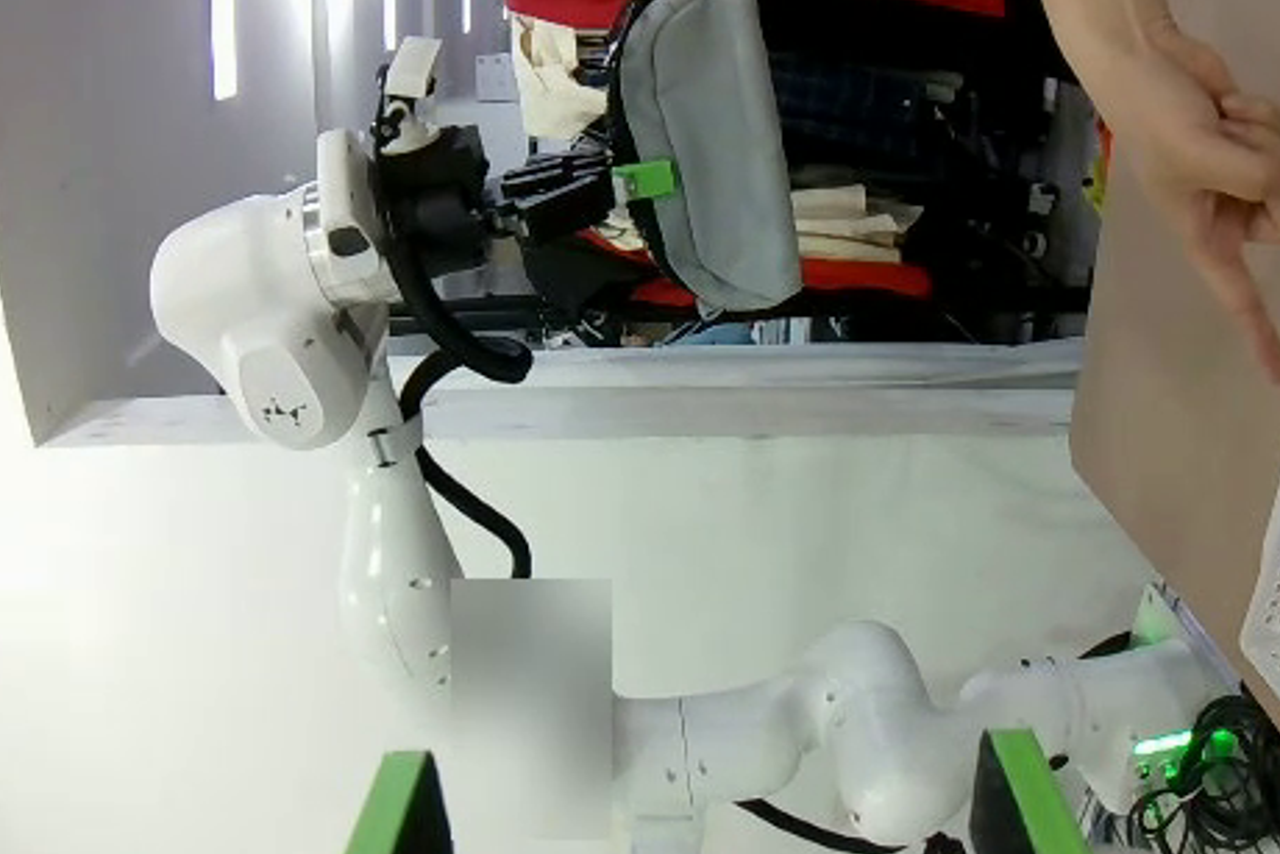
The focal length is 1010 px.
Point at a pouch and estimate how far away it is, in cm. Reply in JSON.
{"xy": [722, 140], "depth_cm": 59.0}
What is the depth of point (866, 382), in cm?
210.0
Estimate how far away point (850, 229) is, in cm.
187.5
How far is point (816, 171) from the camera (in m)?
1.804
